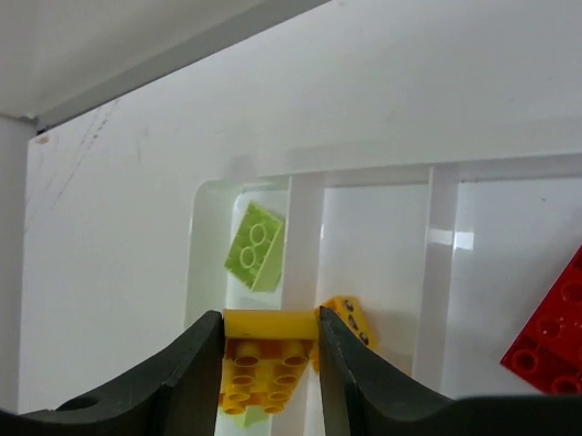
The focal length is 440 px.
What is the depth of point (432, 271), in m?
0.20
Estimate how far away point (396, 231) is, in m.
0.23
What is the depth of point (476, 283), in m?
0.20
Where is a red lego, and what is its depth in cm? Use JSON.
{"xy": [575, 338], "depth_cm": 15.6}
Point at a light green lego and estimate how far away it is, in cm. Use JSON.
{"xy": [254, 259], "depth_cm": 26.3}
